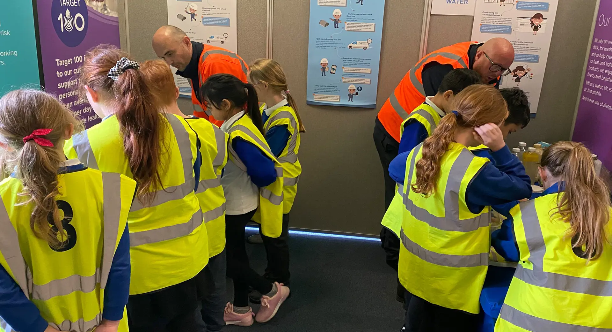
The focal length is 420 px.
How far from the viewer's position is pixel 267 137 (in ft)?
7.32

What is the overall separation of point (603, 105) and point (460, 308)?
5.42 ft

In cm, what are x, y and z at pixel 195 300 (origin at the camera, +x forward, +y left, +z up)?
(155, 40, -49)

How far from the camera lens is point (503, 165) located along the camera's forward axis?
1512mm

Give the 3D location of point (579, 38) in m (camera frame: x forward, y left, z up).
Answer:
(2.71, -1.75, 0.81)

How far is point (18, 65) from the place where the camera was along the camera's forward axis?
1941mm

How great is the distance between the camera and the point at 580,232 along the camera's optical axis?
1.20 metres

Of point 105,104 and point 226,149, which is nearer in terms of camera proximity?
point 105,104

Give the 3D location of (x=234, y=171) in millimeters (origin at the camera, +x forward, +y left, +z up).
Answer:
(2049, 348, -27)

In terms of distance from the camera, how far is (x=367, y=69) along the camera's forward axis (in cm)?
291

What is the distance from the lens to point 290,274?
2.69 metres

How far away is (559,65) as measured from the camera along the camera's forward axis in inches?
109

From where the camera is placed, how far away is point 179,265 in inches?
56.4

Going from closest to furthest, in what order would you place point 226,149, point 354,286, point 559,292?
point 559,292 → point 226,149 → point 354,286

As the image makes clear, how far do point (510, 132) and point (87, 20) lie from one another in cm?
248

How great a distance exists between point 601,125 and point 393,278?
1517mm

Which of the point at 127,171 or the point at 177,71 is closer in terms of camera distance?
the point at 127,171

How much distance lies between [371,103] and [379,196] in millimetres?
697

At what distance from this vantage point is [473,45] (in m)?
2.54

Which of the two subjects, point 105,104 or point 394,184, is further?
point 394,184

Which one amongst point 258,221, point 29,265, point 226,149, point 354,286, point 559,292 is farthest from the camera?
point 354,286

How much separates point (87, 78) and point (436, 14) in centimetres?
222

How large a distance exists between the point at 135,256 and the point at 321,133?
1.94 metres
